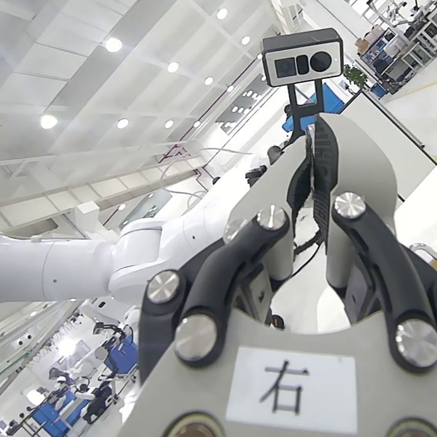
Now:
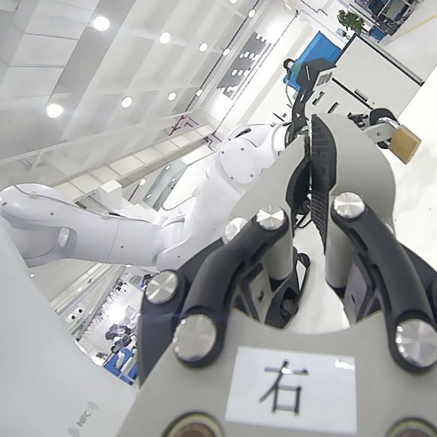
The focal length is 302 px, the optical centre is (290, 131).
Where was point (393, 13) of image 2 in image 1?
[396, 74]
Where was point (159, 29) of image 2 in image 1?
[169, 59]
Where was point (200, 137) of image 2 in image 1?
[190, 169]
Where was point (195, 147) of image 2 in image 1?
[183, 178]
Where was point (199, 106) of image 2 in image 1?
[194, 137]
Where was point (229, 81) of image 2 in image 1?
[229, 116]
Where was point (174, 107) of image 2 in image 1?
[169, 135]
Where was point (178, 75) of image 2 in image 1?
[179, 105]
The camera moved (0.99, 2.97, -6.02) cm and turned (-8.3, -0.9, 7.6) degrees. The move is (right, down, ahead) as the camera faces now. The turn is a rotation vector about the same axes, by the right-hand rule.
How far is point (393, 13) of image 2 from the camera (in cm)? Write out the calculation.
In image 1: (396, 74)
Lens distortion: small
Without the rotation = (396, 74) rotated by (8.3, 0.9, -7.6) degrees = (394, 12)
Parallax in x = 394 - 393 = 1 px, too small to triangulate
Estimated depth ~ 588.6 cm
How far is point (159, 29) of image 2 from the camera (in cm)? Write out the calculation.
In image 1: (169, 59)
Lens distortion: small
Without the rotation = (169, 59) rotated by (8.3, 0.9, -7.6) degrees = (158, 29)
Parallax in x = 158 - 159 = -1 px, too small to triangulate
Estimated depth ~ 506.2 cm
